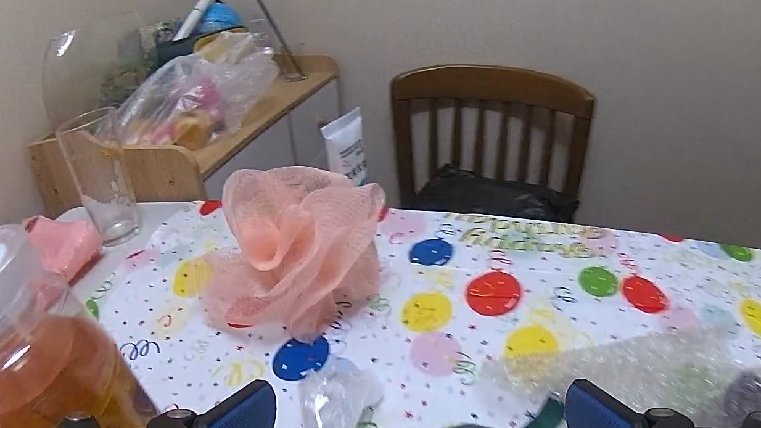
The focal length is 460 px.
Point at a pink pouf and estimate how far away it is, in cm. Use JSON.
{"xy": [296, 249], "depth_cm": 30.2}
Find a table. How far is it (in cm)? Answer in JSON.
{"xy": [703, 283], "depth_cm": 36.6}
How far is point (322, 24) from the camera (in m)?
0.948
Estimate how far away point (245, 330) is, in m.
0.335
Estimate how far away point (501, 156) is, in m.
1.054
